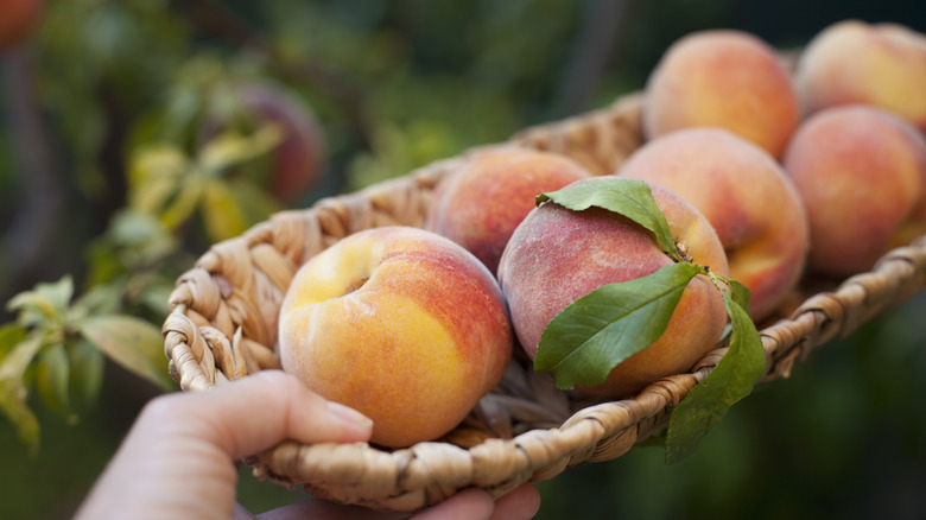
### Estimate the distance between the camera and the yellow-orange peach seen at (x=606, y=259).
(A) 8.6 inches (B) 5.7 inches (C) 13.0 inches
C

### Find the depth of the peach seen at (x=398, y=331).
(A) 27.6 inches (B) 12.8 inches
B

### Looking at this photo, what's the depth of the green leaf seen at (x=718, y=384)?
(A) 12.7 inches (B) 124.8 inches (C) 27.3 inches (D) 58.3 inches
A

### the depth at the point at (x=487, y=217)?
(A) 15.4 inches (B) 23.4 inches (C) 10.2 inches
A

